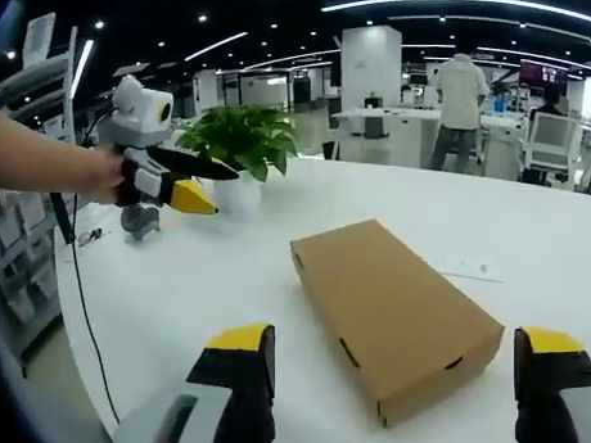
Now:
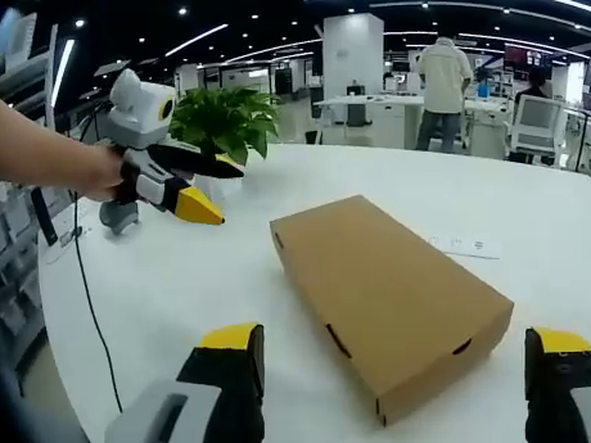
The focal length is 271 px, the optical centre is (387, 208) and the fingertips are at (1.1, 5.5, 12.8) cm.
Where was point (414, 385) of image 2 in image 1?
[411, 392]
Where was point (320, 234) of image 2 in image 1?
[336, 257]
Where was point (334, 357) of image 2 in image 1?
[346, 366]
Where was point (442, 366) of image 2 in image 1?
[437, 378]
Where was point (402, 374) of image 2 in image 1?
[402, 382]
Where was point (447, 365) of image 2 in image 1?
[442, 378]
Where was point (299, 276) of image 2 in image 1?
[317, 294]
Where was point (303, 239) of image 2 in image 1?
[321, 258]
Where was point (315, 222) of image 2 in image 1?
[332, 244]
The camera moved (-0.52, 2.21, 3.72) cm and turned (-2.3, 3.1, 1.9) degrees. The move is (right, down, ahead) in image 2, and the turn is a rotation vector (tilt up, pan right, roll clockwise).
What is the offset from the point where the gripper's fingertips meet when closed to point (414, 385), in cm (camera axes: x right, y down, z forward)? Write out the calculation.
Same point in image 1: (411, 392)
Lens distortion: too large to triangulate
Estimated depth ≈ 17.1 cm
Right of the camera ≈ 2.0 cm
Down from the camera ≈ 13.3 cm
Offset = (right, down, depth) − fingertips = (2.0, 13.3, 17.1) − (1.1, 5.5, 12.8) = (0.9, 7.8, 4.3) cm
Would closing now pinch that exact spot? no
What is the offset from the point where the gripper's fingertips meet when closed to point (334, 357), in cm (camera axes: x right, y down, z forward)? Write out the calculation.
Same point in image 1: (346, 366)
Lens distortion: too large to triangulate
Estimated depth ≈ 25.9 cm
Right of the camera ≈ -5.7 cm
Down from the camera ≈ 16.2 cm
Offset = (right, down, depth) − fingertips = (-5.7, 16.2, 25.9) − (1.1, 5.5, 12.8) = (-6.8, 10.7, 13.1) cm
Would closing now pinch that exact spot? no
